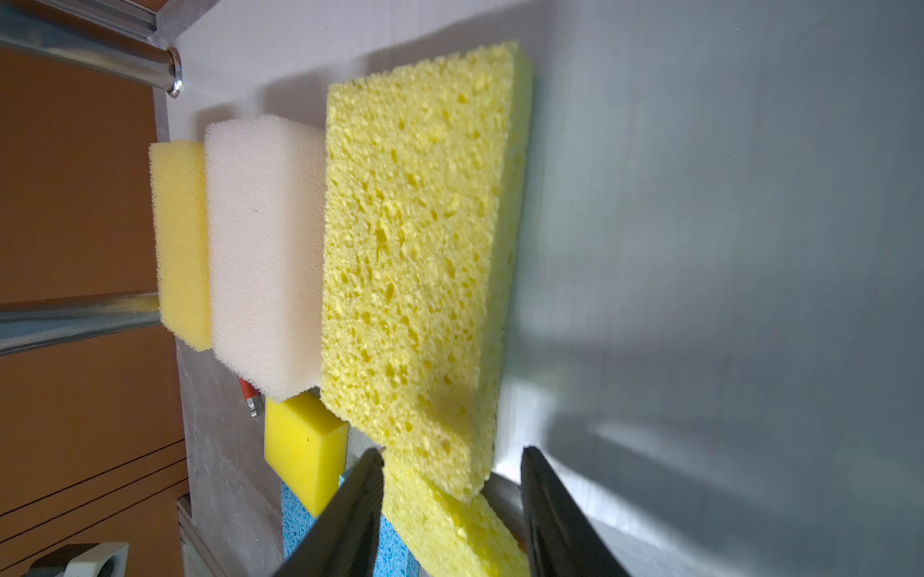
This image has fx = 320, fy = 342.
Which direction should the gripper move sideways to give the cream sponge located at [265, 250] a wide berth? Right.
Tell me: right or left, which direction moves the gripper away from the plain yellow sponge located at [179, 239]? Right.
